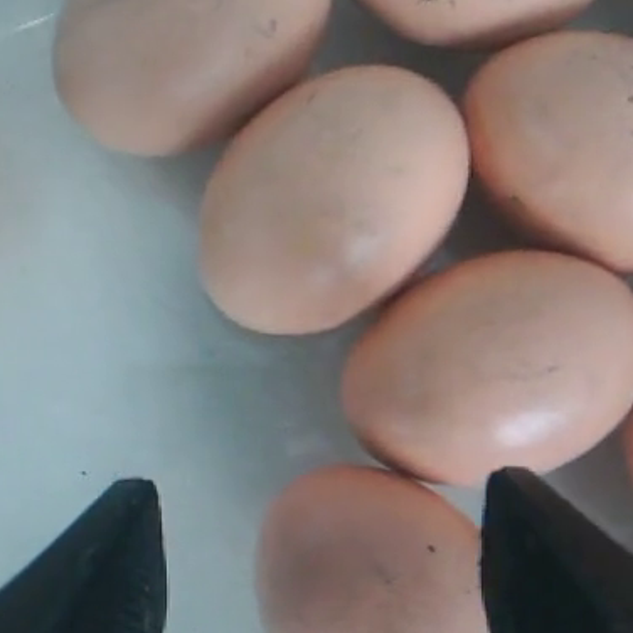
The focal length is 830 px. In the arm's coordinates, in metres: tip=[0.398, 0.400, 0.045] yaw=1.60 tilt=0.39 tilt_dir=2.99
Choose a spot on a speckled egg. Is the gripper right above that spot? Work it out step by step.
Speckled egg: at (610, 147)
Where the gripper would land: (306, 500)
Gap right in the image ≈ 0.052 m
Gap up in the image ≈ 0.062 m
Image right, in the arm's axes = (cos(yaw), sin(yaw)) = (cos(1.60), sin(1.60)) = (-0.029, 1.000)
Image up, in the arm's axes = (-sin(yaw), cos(yaw)) = (-1.000, -0.029)
Move = gap right × image right + gap up × image up = 0.052 × (-0.029, 1.000) + 0.062 × (-1.000, -0.029) = (-0.064, 0.050) m
Goal = tip + move = (0.398, 0.400) + (-0.064, 0.050) = (0.334, 0.450) m
Distance to move = √((-0.064)² + 0.050²) = 0.081 m
Lined up (within 0.02 m)? 0.081 ≥ 0.02, so no
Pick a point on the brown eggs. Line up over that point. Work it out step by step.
Brown eggs: at (379, 615)
Where the gripper would land: (306, 500)
Gap right in the image ≈ 0.012 m
Gap up in the image ≈ -0.015 m
Image right, in the arm's axes = (cos(yaw), sin(yaw)) = (cos(1.60), sin(1.60)) = (-0.029, 1.000)
Image up, in the arm's axes = (-sin(yaw), cos(yaw)) = (-1.000, -0.029)
Move = gap right × image right + gap up × image up = 0.012 × (-0.029, 1.000) + (-0.015) × (-1.000, -0.029) = (0.015, 0.012) m
Goal = tip + move = (0.398, 0.400) + (0.015, 0.012) = (0.413, 0.412) m
Distance to move = √(0.015² + 0.012²) = 0.019 m
Lined up already (within 0.02 m)? 0.019 < 0.02, so yes
